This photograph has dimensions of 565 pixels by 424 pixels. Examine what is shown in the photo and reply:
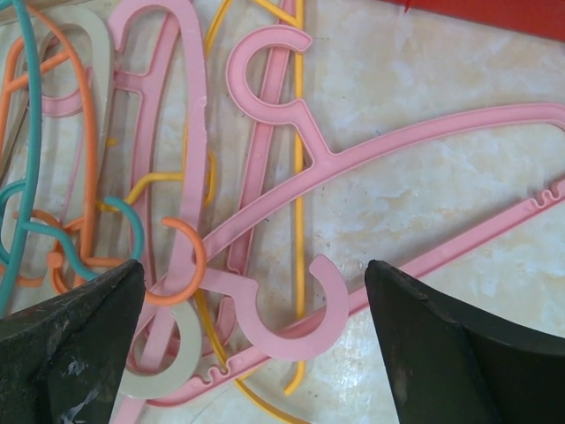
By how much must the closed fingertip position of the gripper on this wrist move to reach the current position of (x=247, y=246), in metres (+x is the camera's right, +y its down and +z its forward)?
(-0.017, 0.006, 0.151)

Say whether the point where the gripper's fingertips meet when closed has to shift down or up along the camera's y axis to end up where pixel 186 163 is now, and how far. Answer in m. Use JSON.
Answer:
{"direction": "up", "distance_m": 0.057}

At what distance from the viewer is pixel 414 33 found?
1.077 ft

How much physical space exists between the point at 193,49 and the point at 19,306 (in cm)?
24.9

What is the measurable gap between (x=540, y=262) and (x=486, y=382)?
0.296 m

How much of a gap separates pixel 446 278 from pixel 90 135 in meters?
0.298

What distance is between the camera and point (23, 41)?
0.294 metres

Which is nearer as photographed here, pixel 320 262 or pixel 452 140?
pixel 320 262

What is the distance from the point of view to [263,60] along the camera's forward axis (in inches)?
12.59

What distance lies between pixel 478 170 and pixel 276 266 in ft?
0.601

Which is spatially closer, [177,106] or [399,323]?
[399,323]

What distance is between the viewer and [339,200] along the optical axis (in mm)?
313

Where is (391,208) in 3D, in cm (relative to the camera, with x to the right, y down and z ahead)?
(8.8, -0.2, 31.4)

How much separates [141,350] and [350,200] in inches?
7.76

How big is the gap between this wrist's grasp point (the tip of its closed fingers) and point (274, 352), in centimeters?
13.3

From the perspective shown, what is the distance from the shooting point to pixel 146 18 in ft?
1.050

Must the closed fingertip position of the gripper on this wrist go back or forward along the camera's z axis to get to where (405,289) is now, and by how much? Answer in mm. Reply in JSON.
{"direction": "back", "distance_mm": 36}

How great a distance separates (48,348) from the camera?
7.9cm

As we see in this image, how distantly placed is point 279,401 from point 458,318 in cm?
24.5

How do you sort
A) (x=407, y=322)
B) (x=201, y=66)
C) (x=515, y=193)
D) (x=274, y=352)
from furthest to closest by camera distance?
(x=515, y=193) > (x=201, y=66) > (x=274, y=352) > (x=407, y=322)

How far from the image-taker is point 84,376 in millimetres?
95

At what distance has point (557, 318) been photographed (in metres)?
0.311

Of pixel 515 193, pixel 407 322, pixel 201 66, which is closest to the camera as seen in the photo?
pixel 407 322

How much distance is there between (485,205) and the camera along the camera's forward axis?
1.041ft

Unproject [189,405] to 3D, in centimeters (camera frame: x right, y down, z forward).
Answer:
(-7.3, 15.2, 29.4)

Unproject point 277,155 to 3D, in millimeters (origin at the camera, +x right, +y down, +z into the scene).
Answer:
(-4, -47, 314)

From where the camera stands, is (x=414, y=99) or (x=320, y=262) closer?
(x=320, y=262)
